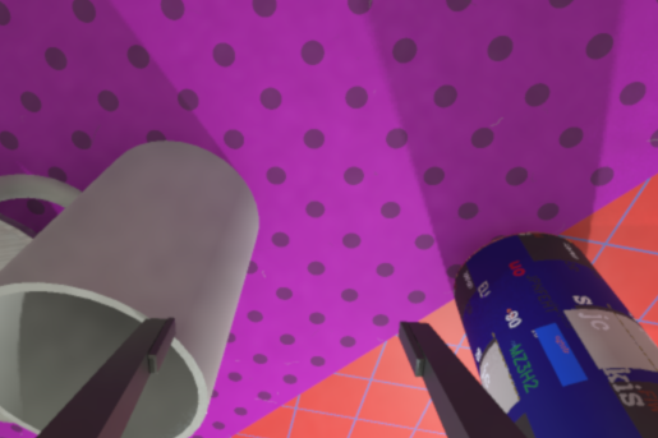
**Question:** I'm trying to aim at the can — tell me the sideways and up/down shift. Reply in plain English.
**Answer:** Shift it 9.6 centimeters to the right and 2.7 centimeters down.

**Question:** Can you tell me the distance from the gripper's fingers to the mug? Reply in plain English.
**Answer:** Looks like 5.6 centimeters.

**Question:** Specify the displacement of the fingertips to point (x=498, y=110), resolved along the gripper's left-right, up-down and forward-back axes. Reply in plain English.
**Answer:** 8.9 centimeters to the right, 5.5 centimeters up and 8.3 centimeters forward to get there.

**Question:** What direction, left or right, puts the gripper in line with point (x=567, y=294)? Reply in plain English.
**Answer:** Right, no doubt.

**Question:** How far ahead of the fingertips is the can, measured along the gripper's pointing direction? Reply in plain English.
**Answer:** Roughly 1.0 centimeters.

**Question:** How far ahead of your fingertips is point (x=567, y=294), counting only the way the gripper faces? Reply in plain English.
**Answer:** 4.7 centimeters ahead.

